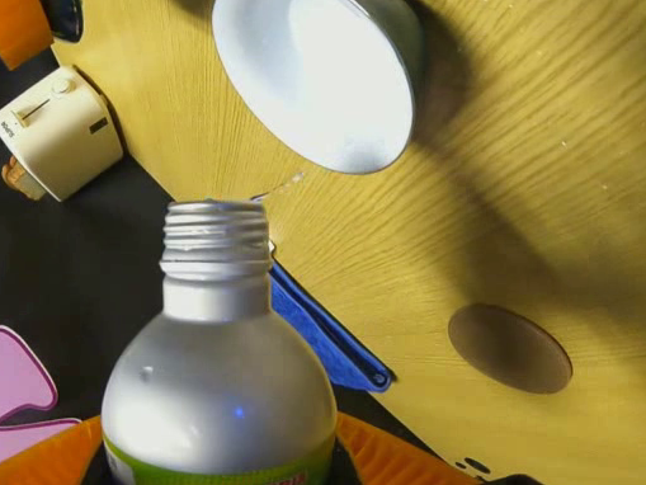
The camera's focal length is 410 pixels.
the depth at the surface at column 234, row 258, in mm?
87 mm.
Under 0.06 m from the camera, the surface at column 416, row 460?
No.
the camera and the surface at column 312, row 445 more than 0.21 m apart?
No.
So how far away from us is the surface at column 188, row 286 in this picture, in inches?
3.4 in.
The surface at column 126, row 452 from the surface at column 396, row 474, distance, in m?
0.068 m.
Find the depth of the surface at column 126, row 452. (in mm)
75 mm.
